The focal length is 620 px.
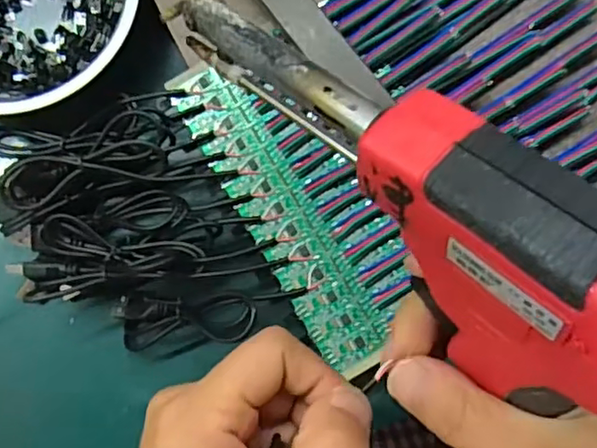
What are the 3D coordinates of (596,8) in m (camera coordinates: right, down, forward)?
(0.138, -0.100, 0.291)

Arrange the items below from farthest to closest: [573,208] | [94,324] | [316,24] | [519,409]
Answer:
1. [94,324]
2. [316,24]
3. [519,409]
4. [573,208]

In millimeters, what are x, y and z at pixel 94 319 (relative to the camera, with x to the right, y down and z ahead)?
(-106, 50, 319)

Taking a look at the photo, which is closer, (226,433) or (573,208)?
(573,208)

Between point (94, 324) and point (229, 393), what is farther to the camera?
point (94, 324)

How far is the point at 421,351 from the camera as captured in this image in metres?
0.212

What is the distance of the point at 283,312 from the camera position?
28.8 centimetres

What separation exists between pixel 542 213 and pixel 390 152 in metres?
0.039

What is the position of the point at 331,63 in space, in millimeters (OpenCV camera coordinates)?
(15, -71, 276)

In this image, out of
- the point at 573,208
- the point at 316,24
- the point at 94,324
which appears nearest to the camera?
the point at 573,208

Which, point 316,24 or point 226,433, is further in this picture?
point 316,24

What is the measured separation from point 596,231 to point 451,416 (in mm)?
86

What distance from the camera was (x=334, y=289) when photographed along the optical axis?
0.287m

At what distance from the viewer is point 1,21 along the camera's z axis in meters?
0.342

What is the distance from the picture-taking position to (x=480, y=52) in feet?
0.951

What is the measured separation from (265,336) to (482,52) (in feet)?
0.565

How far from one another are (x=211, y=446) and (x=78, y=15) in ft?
0.837

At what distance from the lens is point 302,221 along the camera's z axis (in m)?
0.292

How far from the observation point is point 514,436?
0.186 m

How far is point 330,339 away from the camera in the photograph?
11.18 inches

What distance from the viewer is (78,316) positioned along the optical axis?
12.62 inches

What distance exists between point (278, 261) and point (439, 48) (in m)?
0.126

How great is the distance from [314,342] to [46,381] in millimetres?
149
